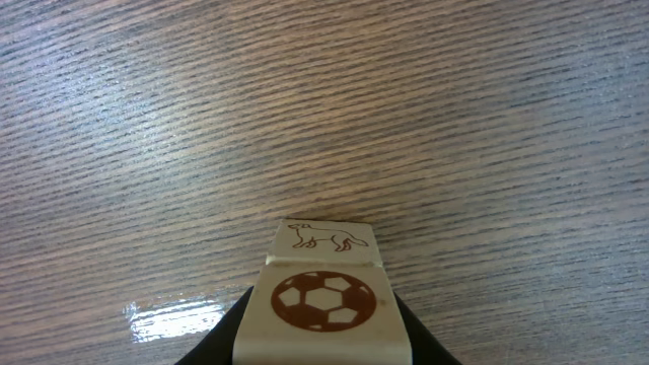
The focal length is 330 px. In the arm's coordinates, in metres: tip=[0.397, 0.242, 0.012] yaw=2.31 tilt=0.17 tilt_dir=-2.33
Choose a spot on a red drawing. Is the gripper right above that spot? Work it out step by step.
Red drawing: at (311, 234)
Where the gripper would land: (322, 262)
Gap right in the picture ~ -0.003 m
Gap up in the picture ~ 0.015 m
Picture right, in the arm's axes = (cos(yaw), sin(yaw)) = (cos(2.31), sin(2.31)) = (-0.674, 0.739)
Picture up, in the arm's axes = (-sin(yaw), cos(yaw)) = (-0.739, -0.674)
Move = gap right * picture right + gap up * picture up = -0.003 * (-0.674, 0.739) + 0.015 * (-0.739, -0.674) = (-0.009, -0.012) m
Goal = tip + move = (0.397, 0.242) + (-0.009, -0.012) = (0.388, 0.230) m
Distance to move = sqrt((-0.009)**2 + (-0.012)**2) = 0.015 m
Lined up (within 0.02 m)? 0.015 < 0.02, so yes
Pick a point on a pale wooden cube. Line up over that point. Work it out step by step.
Pale wooden cube: at (322, 319)
Where the gripper would land: (322, 262)
Gap right in the picture ~ 0.001 m
Gap up in the picture ~ 0.011 m (as if seen from straight overhead; perspective puts the point's pixel below the landing spot)
Picture right, in the arm's axes = (cos(yaw), sin(yaw)) = (cos(2.31), sin(2.31)) = (-0.674, 0.739)
Picture up, in the arm's axes = (-sin(yaw), cos(yaw)) = (-0.739, -0.674)
Move = gap right * picture right + gap up * picture up = 0.001 * (-0.674, 0.739) + 0.011 * (-0.739, -0.674) = (-0.009, -0.007) m
Goal = tip + move = (0.397, 0.242) + (-0.009, -0.007) = (0.388, 0.235) m
Distance to move = sqrt((-0.009)**2 + (-0.007)**2) = 0.011 m
Already lined up (within 0.02 m)? 0.011 < 0.02, so yes
